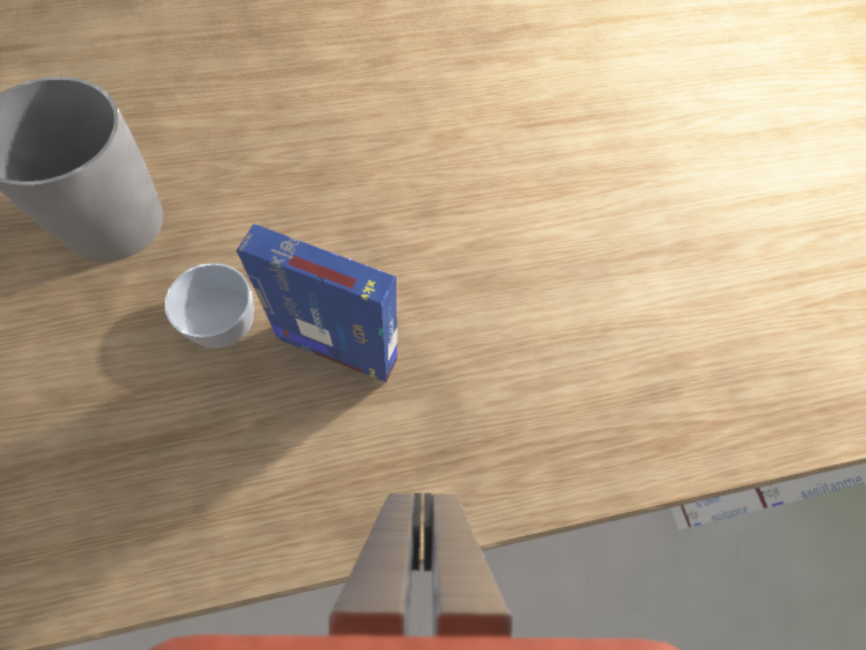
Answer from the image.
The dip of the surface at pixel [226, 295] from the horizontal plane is 1 degree.
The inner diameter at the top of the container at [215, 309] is 5.1 cm.
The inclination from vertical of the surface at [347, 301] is 0 degrees.
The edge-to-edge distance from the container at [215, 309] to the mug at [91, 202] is 5.2 cm.
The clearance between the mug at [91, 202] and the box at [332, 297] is 11.4 cm.
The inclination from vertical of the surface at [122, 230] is 6 degrees.
